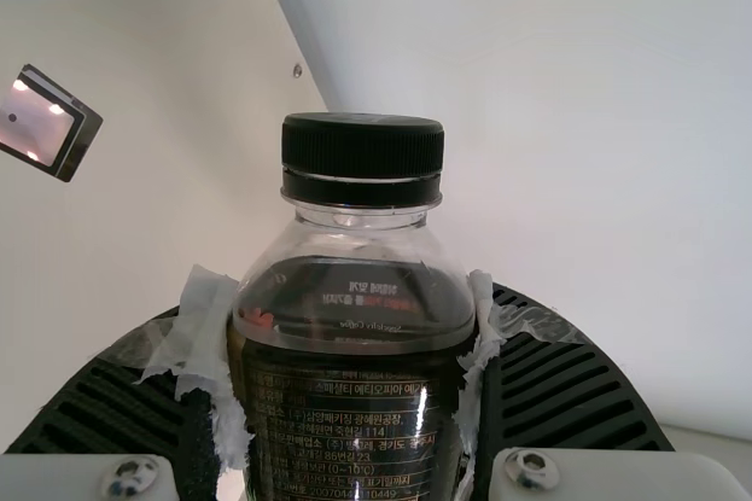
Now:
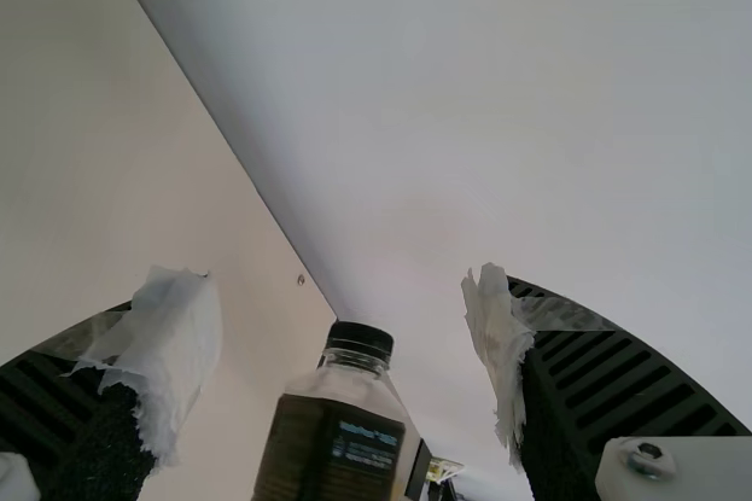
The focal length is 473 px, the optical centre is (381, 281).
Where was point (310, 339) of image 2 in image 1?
hidden
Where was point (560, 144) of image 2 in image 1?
out of view
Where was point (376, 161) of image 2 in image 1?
out of view
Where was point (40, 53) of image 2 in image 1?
out of view
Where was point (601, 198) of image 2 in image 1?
out of view
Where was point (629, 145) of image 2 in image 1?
out of view
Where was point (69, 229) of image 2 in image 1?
out of view
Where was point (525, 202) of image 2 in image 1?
out of view
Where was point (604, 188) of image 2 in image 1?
out of view
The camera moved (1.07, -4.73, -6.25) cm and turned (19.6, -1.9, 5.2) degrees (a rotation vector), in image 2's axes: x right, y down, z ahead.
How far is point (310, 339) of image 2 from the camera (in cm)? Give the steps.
Match in image 1: hidden, so can't triangulate
Depth by eye ≈ 67.7 cm
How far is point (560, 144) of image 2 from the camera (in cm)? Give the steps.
Match in image 1: out of view, so can't triangulate
Depth by eye ≈ 38.9 cm
